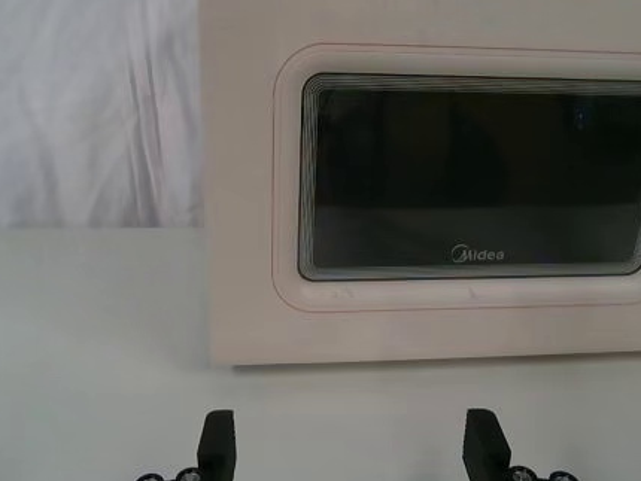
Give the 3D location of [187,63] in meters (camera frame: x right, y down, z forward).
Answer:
(-0.145, -0.193, 0.635)

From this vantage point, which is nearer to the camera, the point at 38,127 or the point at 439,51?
the point at 439,51

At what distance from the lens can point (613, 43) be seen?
32.1 centimetres

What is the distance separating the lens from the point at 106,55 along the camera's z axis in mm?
624

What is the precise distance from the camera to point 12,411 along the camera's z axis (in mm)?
360

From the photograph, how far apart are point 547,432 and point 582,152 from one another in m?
0.169

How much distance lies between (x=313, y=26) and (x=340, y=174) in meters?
0.084

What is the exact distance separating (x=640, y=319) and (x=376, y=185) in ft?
0.698

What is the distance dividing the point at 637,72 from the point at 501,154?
0.087m

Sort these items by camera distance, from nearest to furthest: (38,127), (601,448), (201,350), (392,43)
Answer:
(392,43) < (601,448) < (201,350) < (38,127)

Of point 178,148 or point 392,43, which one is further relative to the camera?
point 178,148

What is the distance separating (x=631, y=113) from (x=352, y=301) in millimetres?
199

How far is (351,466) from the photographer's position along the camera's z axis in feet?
1.070

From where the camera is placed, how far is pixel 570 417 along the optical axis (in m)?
0.366

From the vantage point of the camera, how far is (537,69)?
324 millimetres

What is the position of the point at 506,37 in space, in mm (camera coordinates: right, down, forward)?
(99, -108, 312)

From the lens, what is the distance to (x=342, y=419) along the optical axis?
0.361m

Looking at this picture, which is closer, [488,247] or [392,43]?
[392,43]

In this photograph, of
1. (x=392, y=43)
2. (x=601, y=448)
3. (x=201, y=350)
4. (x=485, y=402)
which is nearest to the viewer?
(x=392, y=43)

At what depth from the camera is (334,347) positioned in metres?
0.381

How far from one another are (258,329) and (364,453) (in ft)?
0.315

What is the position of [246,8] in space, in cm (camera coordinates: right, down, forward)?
(-3.7, -11.5, 28.9)

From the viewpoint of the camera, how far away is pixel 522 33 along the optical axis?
1.026 feet
